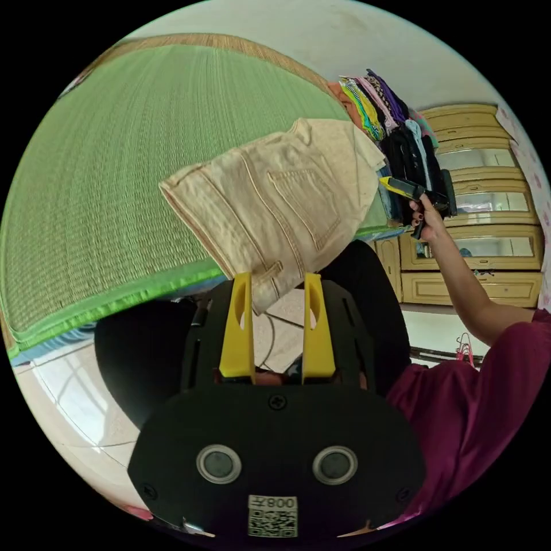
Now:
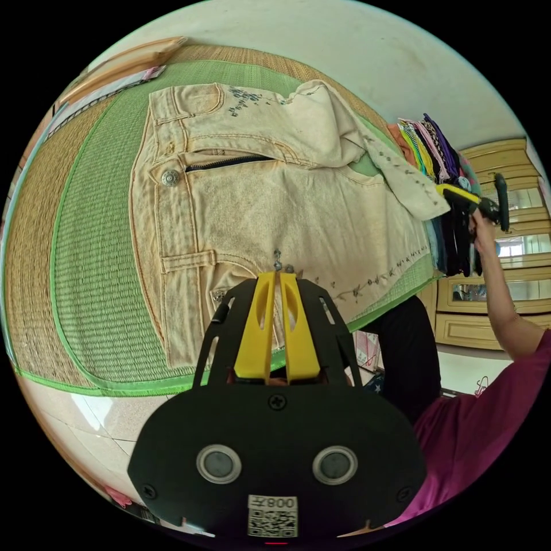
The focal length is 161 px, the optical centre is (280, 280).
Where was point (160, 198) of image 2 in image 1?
out of view
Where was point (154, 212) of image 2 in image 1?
out of view
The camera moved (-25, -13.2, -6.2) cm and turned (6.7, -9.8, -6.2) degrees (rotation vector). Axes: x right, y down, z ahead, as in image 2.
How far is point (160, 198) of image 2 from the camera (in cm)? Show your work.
In image 1: out of view, so can't triangulate
Depth by eye ≈ 22.9 cm
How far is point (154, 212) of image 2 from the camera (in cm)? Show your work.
In image 1: out of view, so can't triangulate
Depth by eye ≈ 22.5 cm
